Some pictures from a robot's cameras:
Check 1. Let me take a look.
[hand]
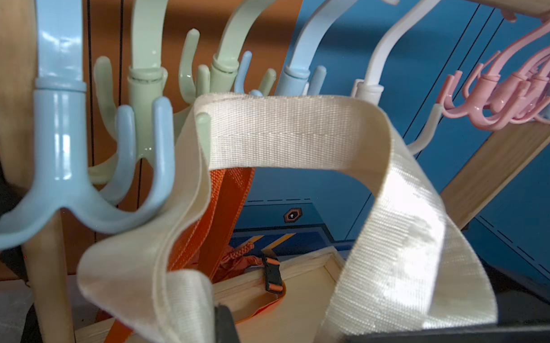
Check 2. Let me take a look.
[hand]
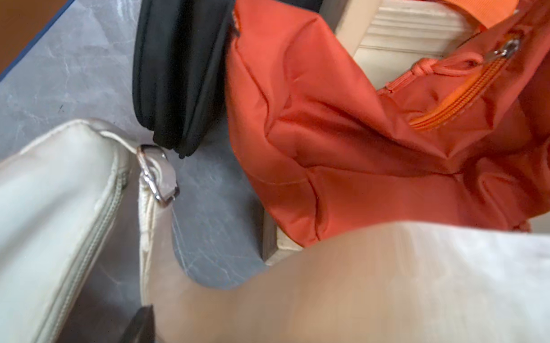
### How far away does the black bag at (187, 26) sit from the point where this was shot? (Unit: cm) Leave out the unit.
11.5

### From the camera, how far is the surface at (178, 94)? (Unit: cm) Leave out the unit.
14.2

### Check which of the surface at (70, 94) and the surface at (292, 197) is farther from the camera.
surface at (70, 94)

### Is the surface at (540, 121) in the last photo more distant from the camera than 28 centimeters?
no

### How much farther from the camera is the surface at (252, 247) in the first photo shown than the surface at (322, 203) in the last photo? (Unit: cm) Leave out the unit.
50.5

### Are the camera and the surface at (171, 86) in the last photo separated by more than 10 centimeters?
yes

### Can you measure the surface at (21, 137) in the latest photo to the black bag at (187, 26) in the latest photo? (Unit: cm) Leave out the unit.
23.2

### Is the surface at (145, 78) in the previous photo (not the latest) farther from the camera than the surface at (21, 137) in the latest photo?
no

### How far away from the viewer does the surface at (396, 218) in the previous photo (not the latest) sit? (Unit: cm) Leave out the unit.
11.6

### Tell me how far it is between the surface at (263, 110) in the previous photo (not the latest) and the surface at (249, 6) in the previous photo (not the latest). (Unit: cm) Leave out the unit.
4.3

